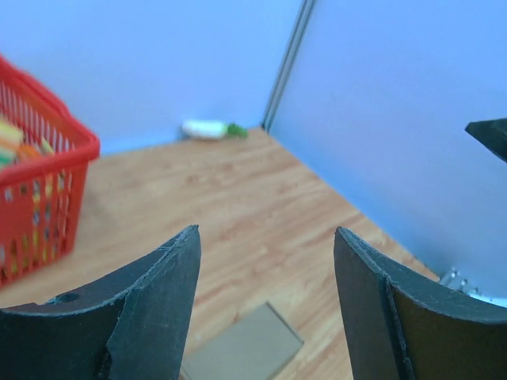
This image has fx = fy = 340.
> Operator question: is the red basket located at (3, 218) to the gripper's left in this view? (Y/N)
Y
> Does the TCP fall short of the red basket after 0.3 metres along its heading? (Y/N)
N
